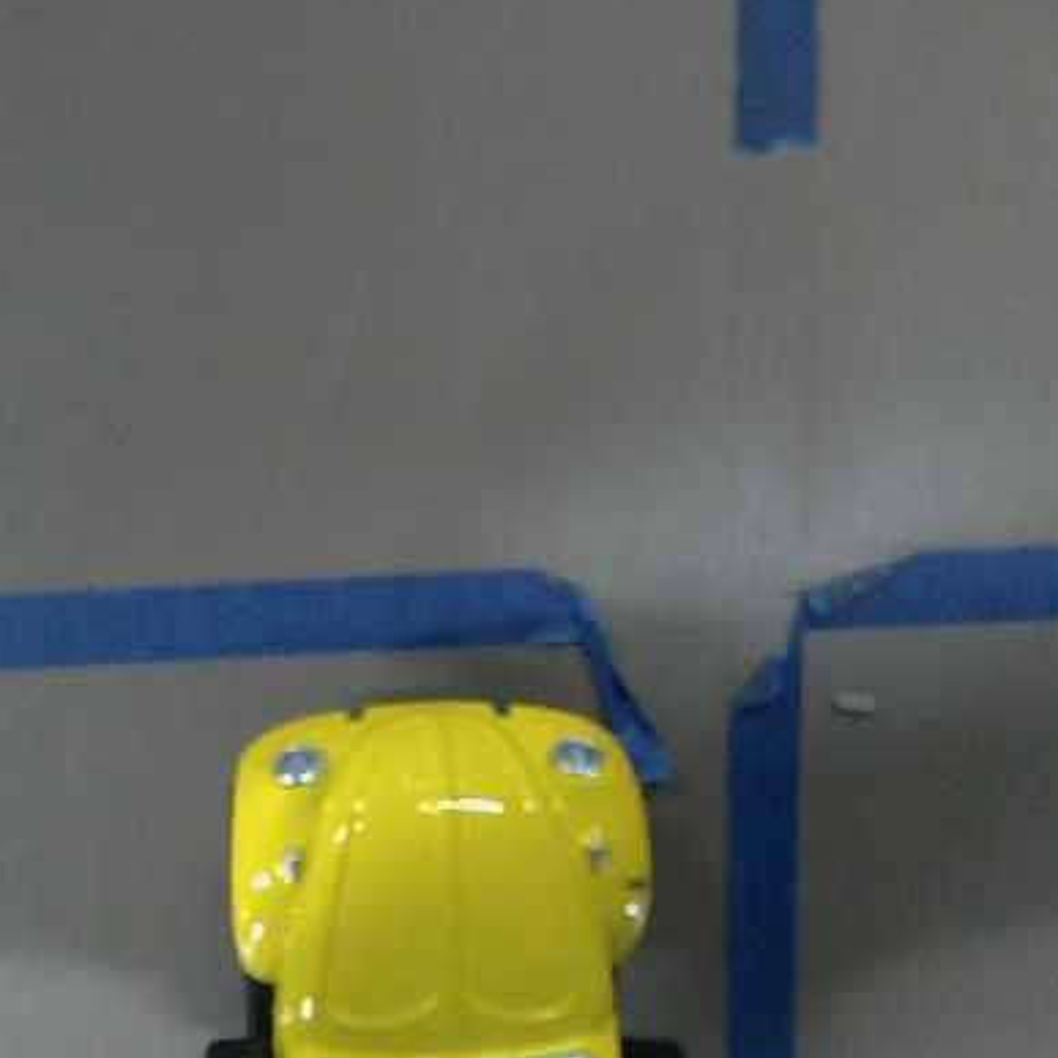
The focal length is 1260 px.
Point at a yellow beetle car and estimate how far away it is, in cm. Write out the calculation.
Position in the image: (438, 867)
Edge pixels: (274, 1000), (613, 1000)
Apparent span = 613 − 274 = 339 px
True span ≈ 3.5 cm
Depth = focal length × true span / apparent span = 1260 × 3.5 / 339 = 13.0 cm
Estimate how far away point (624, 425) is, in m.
0.165
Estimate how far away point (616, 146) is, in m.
0.159
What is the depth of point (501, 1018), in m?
0.129
